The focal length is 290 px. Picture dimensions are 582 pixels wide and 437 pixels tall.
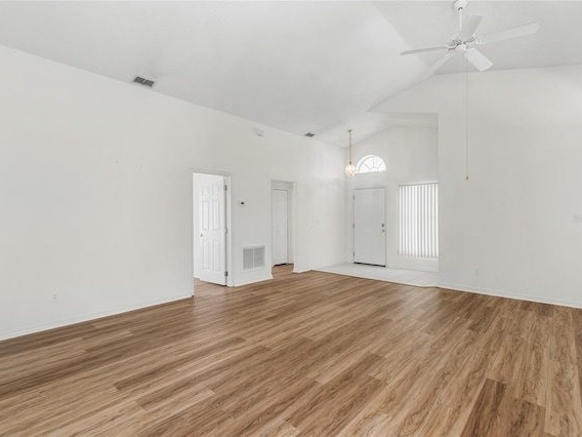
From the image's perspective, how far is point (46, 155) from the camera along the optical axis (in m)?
3.44

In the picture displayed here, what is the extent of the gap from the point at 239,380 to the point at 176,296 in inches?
106

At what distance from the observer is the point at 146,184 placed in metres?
4.32

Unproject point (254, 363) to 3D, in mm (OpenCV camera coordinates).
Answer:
(-350, 1380, 2730)

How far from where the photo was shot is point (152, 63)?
3.81m

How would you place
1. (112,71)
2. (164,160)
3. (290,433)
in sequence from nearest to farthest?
(290,433)
(112,71)
(164,160)

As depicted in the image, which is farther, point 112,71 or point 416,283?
point 416,283

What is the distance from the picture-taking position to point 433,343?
323cm

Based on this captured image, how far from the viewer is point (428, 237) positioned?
7243 mm

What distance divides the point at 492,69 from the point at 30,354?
7811 mm

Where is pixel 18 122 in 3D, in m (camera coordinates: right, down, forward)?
(-3.18, -1.12, 3.26)

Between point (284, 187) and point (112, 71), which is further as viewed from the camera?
point (284, 187)

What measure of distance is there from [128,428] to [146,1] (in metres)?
3.85

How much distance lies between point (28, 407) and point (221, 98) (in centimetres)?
454

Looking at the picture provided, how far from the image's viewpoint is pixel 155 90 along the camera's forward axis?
4.37 meters

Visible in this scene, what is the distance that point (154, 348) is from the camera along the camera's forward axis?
3021 mm

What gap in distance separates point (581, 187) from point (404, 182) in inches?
131

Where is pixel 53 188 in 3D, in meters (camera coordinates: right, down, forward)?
(-2.96, -0.38, 3.49)

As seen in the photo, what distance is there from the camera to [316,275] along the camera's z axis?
6.85m

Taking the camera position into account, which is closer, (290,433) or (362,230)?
(290,433)

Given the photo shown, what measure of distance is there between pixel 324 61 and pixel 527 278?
195 inches

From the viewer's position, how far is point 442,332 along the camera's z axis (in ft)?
11.5

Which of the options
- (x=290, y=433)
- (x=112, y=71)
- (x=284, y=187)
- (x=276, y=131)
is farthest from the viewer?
(x=284, y=187)
